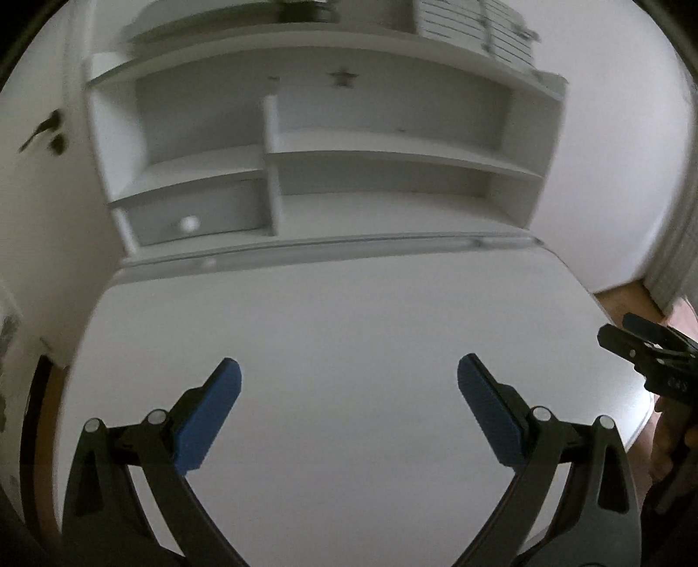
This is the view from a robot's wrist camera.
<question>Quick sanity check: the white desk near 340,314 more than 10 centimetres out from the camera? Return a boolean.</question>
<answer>true</answer>
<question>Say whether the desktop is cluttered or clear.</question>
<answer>The desktop is clear, with nothing lying on its surface.</answer>
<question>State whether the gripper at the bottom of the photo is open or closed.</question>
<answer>The gripper is open, with its two fingers spread apart.</answer>
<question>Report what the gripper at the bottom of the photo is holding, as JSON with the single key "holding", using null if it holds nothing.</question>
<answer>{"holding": null}</answer>
